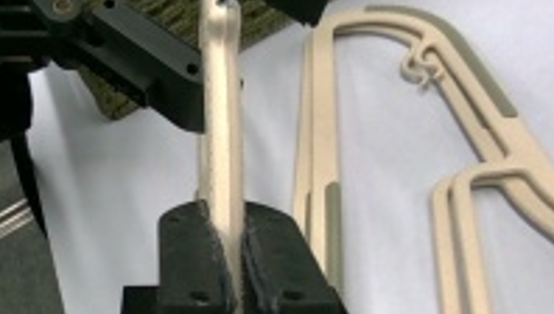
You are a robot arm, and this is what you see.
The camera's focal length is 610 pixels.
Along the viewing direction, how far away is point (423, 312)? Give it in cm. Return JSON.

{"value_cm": 22.6}

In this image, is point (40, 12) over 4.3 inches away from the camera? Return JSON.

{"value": true}

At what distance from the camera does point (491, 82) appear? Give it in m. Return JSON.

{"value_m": 0.294}

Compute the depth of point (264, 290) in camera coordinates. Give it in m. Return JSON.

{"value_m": 0.085}

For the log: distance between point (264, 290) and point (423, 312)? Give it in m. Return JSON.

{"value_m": 0.156}

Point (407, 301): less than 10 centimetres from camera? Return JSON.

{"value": false}

